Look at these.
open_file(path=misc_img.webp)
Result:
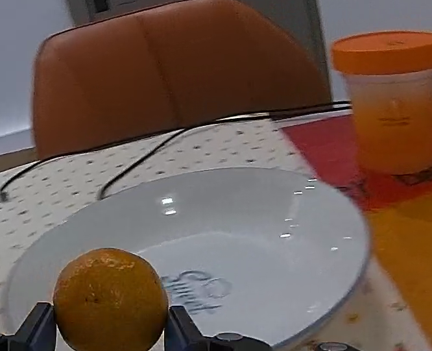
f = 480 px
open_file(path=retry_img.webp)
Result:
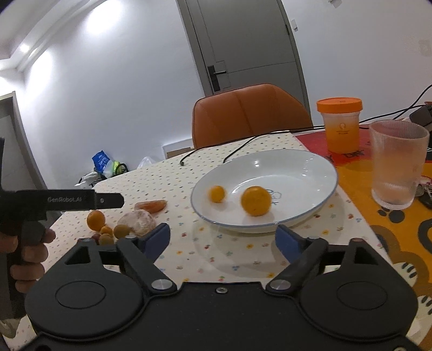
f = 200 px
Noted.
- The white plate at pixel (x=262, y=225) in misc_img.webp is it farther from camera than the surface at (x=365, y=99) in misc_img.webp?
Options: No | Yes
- No
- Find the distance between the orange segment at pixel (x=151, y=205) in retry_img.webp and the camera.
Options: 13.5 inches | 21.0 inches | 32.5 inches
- 13.5 inches
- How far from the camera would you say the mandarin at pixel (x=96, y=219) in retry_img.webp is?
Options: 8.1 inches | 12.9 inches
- 12.9 inches
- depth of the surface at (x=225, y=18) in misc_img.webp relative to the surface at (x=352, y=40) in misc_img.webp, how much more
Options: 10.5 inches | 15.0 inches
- 15.0 inches
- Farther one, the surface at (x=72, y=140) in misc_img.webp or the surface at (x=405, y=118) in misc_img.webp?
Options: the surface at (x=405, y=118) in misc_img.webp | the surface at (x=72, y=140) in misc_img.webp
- the surface at (x=72, y=140) in misc_img.webp
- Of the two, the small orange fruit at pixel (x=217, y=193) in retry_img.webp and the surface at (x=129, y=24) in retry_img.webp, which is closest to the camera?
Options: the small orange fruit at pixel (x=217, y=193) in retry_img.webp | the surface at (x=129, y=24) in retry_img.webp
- the small orange fruit at pixel (x=217, y=193) in retry_img.webp
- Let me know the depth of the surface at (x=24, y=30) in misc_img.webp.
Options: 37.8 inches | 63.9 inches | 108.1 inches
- 63.9 inches
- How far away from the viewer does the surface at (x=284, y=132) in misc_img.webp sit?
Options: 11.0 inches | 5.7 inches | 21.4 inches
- 21.4 inches
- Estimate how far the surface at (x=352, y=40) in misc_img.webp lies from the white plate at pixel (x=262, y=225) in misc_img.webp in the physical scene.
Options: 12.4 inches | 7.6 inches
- 7.6 inches
